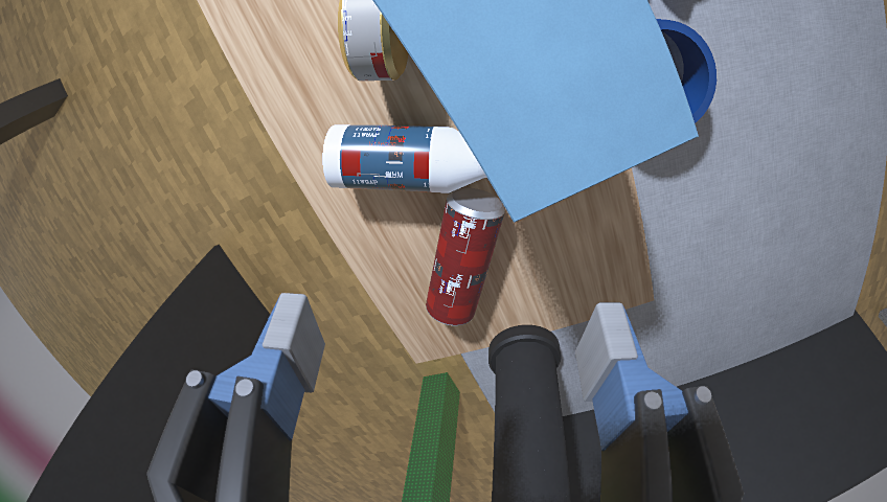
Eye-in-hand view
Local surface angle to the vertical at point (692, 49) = 0 degrees
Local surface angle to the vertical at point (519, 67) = 90 degrees
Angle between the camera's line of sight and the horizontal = 56 degrees
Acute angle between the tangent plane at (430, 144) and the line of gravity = 45 degrees
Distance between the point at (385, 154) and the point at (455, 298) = 153 millimetres
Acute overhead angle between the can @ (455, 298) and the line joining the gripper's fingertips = 81 degrees
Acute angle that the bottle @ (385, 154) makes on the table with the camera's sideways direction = 1 degree
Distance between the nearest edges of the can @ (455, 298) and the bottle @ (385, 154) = 5 millimetres
